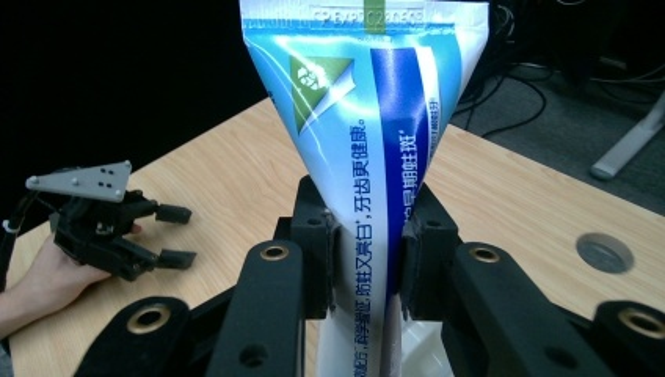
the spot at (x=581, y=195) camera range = 39.5 centimeters
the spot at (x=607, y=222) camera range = 36.7 centimeters
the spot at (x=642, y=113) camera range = 139.9 centimeters
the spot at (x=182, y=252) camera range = 37.8 centimeters
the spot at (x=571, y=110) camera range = 146.8 centimeters
